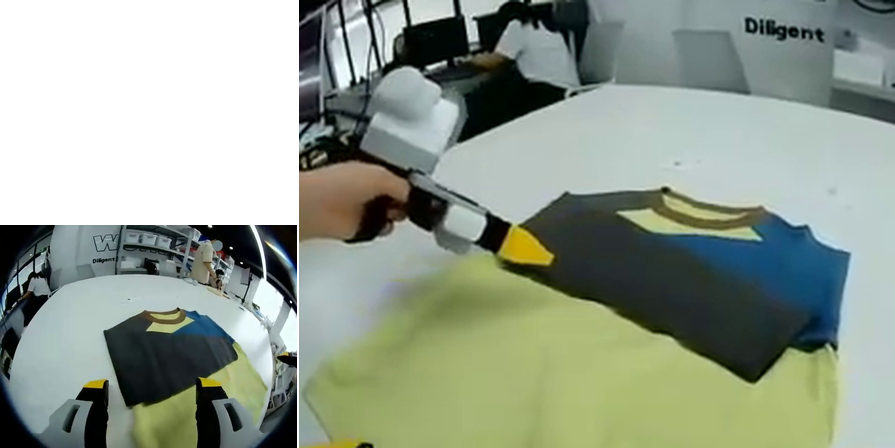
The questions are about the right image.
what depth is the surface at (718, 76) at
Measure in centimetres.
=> 198.2 cm.
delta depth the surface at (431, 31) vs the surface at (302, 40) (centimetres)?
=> 197.4 cm.
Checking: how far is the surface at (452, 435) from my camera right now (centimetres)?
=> 22.4 cm.
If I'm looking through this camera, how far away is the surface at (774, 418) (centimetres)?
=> 21.4 cm.
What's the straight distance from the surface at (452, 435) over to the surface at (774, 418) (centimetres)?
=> 21.0 cm.
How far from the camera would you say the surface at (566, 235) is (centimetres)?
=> 41.9 cm.
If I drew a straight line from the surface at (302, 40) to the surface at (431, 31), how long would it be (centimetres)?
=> 233.3 cm.
